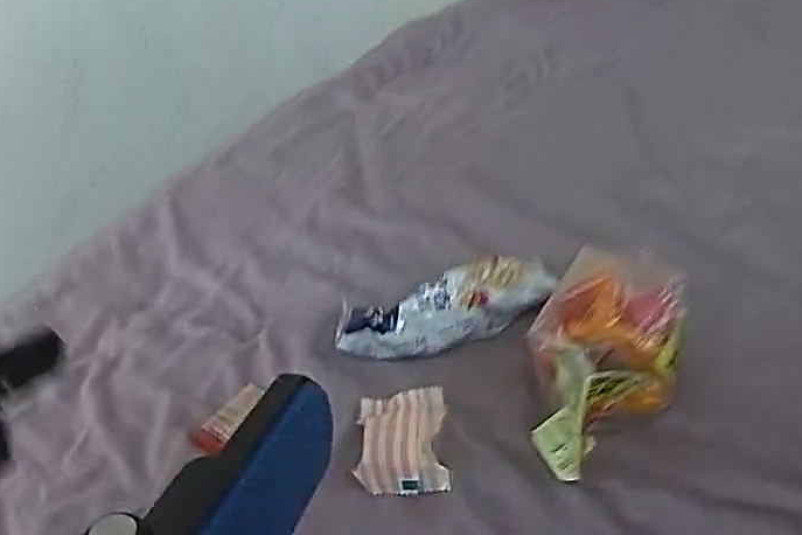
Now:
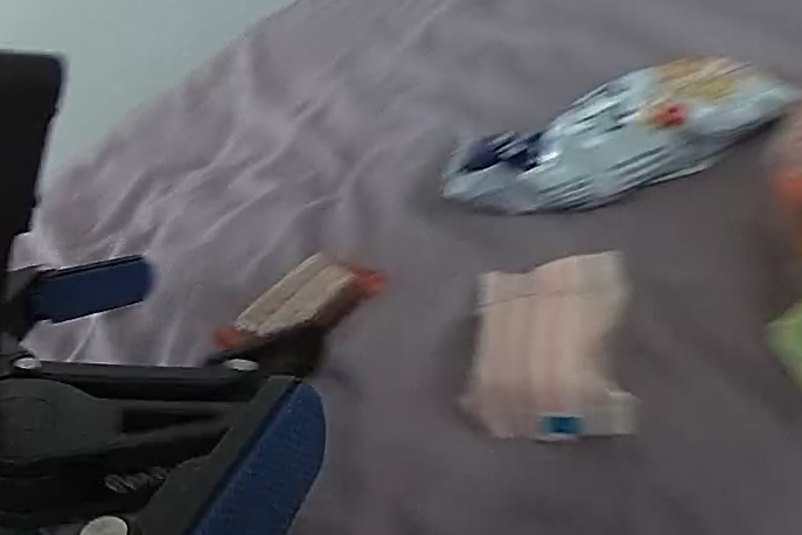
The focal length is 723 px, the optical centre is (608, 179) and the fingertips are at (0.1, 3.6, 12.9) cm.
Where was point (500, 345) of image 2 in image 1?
[374, 441]
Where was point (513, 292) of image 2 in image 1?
[379, 410]
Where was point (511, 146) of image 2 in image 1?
[376, 317]
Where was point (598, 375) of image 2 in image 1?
[431, 458]
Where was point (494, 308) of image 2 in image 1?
[369, 420]
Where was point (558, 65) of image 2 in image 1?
[407, 252]
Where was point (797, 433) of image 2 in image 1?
[543, 491]
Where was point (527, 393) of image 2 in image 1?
[391, 468]
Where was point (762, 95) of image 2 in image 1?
[537, 283]
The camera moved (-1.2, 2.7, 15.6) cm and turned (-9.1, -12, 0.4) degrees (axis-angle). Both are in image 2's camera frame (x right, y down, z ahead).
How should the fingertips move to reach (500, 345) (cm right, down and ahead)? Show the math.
Match in image 1: (374, 441)
Lens distortion: too large to triangulate
Estimated depth ≈ 19.7 cm
Right of the camera = (x - centre x) * depth / focal length = (500 - 608) * 19.7 / 723 = -2.9 cm
Down from the camera = (y - centre y) * depth / focal length = (345 - 179) * 19.7 / 723 = 4.5 cm
From the fingertips = (right, down, depth) - fingertips = (-2.9, 4.5, 19.7) - (0.1, 3.6, 12.9) = (-3.0, 0.9, 6.8) cm
Between the fingers? no
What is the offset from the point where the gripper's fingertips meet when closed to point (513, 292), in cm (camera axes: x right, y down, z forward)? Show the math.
Match in image 1: (379, 410)
Lens distortion: too large to triangulate
Estimated depth ≈ 22.5 cm
Right of the camera = (x - centre x) * depth / focal length = (513 - 608) * 22.5 / 723 = -3.0 cm
Down from the camera = (y - centre y) * depth / focal length = (292 - 179) * 22.5 / 723 = 3.5 cm
From the fingertips = (right, down, depth) - fingertips = (-3.0, 3.5, 22.5) - (0.1, 3.6, 12.9) = (-3.1, -0.1, 9.6) cm
Between the fingers? no
